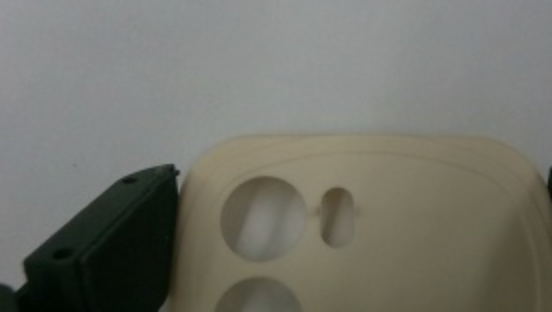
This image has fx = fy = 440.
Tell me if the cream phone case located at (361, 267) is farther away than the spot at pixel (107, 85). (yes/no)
no
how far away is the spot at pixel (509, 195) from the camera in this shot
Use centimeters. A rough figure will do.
8 cm
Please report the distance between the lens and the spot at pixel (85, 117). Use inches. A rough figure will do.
5 in
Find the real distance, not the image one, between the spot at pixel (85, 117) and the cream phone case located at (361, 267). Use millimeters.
86 mm
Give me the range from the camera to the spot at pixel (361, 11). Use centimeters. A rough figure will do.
12 cm
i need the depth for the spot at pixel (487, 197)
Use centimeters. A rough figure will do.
8 cm
